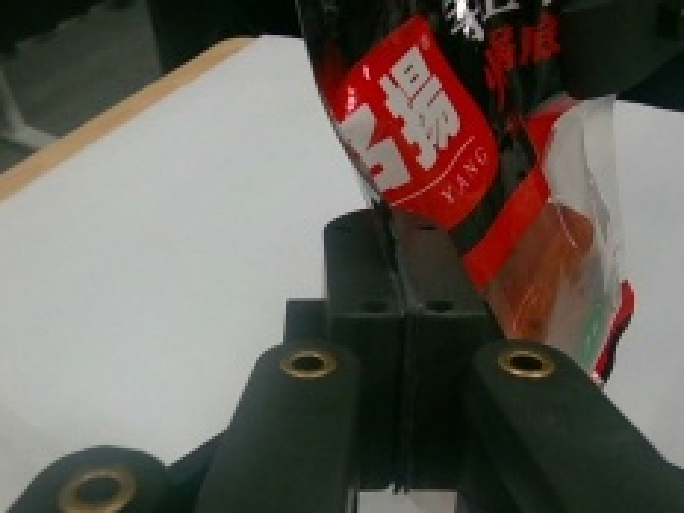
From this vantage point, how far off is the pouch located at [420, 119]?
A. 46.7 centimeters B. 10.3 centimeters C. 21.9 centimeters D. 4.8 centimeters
B
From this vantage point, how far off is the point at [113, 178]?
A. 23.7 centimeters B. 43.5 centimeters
B
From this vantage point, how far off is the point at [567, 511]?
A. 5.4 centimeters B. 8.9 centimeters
A
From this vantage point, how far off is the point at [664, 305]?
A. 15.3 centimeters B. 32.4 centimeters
B
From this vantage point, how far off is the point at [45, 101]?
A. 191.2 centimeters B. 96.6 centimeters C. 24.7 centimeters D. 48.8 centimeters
A
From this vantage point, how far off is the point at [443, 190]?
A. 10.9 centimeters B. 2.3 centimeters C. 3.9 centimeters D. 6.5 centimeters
A
